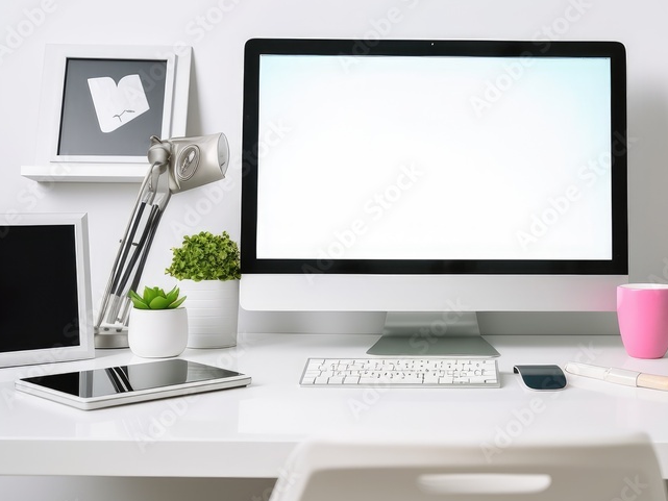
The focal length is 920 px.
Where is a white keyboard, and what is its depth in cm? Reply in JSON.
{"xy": [403, 371], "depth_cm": 122.3}
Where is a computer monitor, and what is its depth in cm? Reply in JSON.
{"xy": [434, 182], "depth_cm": 145.9}
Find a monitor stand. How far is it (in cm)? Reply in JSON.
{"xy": [431, 335], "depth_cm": 154.0}
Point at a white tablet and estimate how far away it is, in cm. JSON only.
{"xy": [131, 382], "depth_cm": 116.7}
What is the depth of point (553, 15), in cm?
165.3
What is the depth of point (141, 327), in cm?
138.6
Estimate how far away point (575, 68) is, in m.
1.482
